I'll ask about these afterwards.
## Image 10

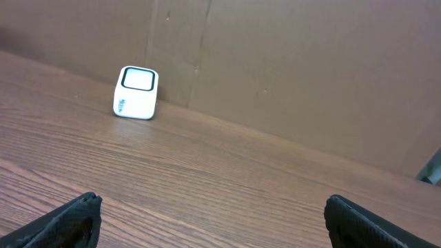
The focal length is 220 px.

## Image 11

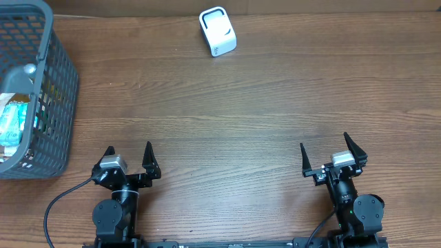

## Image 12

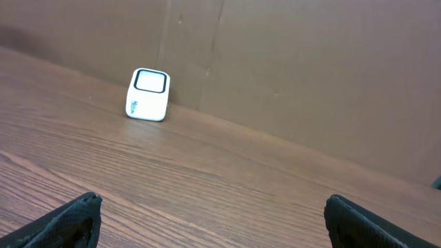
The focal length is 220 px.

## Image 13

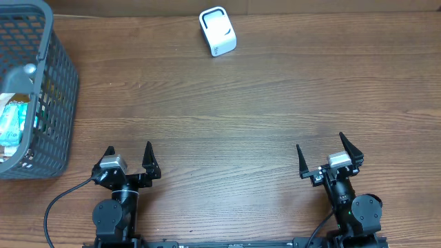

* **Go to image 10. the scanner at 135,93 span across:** 8.9 centimeters
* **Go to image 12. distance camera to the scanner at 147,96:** 50.5 centimeters
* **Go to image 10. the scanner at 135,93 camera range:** 49.9 centimeters
